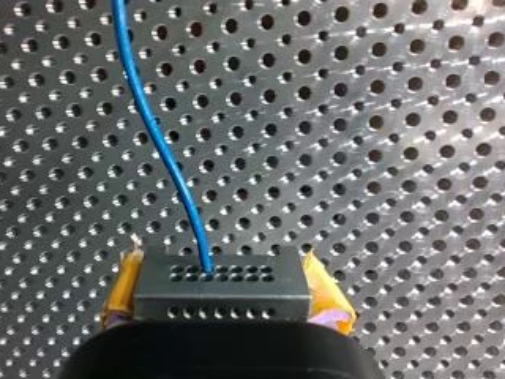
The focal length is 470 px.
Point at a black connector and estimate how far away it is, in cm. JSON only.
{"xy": [221, 278], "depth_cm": 11.5}
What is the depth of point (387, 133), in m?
0.28
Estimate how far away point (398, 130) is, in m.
0.28
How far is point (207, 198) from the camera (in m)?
0.31
